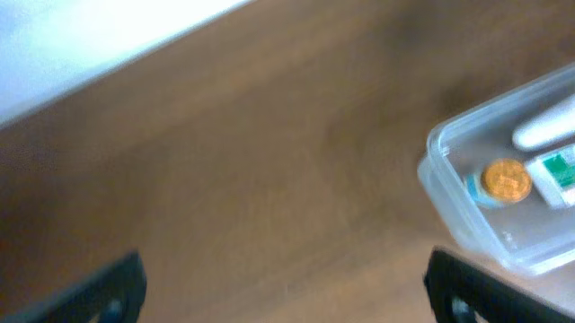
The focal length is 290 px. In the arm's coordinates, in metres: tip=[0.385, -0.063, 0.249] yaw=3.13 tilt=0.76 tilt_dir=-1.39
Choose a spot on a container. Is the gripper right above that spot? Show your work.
Container: pixel (522, 232)
Spot straight below the gripper: (324, 253)
Gap right in the image: about 0.211 m
Gap up in the image: about 0.023 m
Image right, in the arm's axes = (cos(yaw), sin(yaw)) = (cos(3.13), sin(3.13)) = (-1.000, 0.012)
Image up, in the arm's axes = (-sin(yaw), cos(yaw)) = (-0.012, -1.000)
Move = gap right * image right + gap up * image up = 0.211 * (-1.000, 0.012) + 0.023 * (-0.012, -1.000) = (-0.211, -0.020) m
New position = tip + move = (0.385, -0.063) + (-0.211, -0.020) = (0.174, -0.083) m
Length of the move = sqrt((-0.211)^2 + (-0.020)^2) = 0.212 m
Lined up (within 0.02 m)? 0.212 >= 0.02, so no
